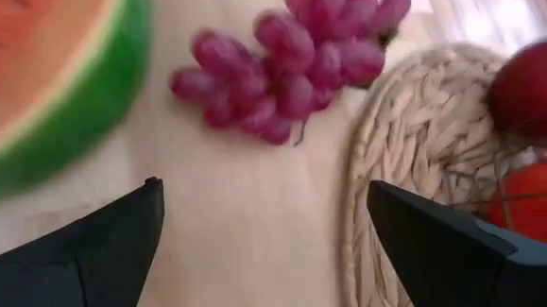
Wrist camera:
Determine if the basket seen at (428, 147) is positioned left of the end effector. Answer yes or no.

no

Give the along-axis distance from the fingertip plane to the basket. (in mm)

91 millimeters

